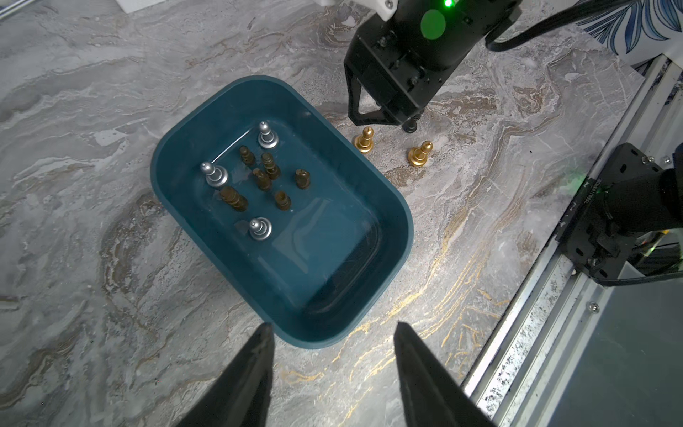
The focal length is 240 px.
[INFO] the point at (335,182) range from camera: 294 millimeters
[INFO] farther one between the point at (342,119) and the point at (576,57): The point at (576,57)
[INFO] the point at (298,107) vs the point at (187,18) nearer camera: The point at (298,107)
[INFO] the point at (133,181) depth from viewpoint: 276 millimeters
